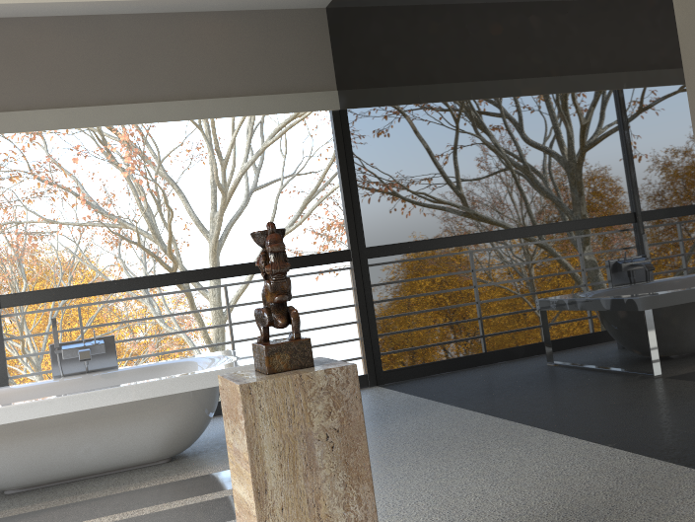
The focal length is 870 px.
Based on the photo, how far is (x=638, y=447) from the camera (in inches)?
142

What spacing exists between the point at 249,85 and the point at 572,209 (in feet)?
11.4

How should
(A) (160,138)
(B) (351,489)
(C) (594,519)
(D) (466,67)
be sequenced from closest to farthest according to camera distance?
(B) (351,489), (C) (594,519), (D) (466,67), (A) (160,138)

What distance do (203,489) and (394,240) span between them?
2450 millimetres

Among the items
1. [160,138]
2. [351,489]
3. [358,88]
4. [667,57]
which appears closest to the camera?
[351,489]

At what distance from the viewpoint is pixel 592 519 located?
113 inches

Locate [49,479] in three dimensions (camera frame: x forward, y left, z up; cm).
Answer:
(473, 156, -114)

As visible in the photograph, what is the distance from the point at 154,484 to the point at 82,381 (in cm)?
129

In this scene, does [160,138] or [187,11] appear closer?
[187,11]

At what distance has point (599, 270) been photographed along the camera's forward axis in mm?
3702

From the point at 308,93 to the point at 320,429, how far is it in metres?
4.98

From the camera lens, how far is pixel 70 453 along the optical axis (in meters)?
4.67

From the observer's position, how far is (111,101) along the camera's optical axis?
6.35 metres

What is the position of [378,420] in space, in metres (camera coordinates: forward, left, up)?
(5.31, -0.19, -0.96)

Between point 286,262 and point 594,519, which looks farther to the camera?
point 594,519

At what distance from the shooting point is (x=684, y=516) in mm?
2771

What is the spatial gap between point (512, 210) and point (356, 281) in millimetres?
2599

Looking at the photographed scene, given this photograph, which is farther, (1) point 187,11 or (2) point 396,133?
(1) point 187,11

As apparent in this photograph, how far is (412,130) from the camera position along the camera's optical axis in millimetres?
5489

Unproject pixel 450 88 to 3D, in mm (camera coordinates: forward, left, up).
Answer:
(4882, -579, 974)

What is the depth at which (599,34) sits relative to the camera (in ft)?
11.4

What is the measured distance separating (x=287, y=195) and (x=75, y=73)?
290cm

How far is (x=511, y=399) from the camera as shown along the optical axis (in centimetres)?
467
